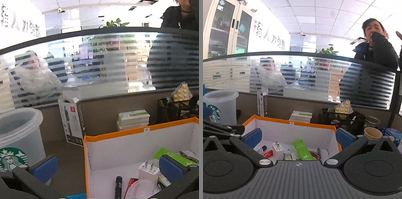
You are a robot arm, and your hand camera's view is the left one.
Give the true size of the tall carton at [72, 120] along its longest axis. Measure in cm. 17.4
